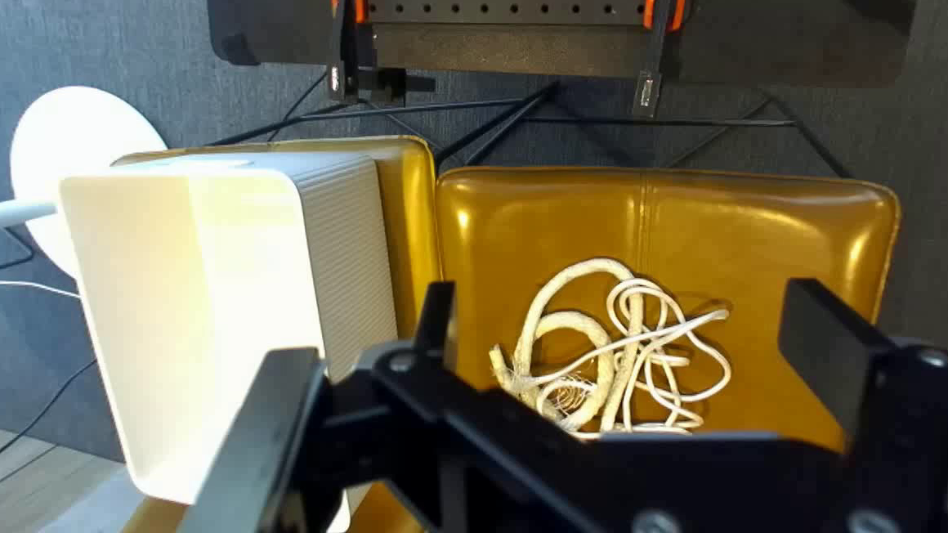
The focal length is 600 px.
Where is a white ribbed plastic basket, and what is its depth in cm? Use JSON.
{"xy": [230, 241], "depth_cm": 74.7}
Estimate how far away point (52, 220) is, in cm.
169.0
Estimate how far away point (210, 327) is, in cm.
78.7
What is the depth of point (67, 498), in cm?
168.3
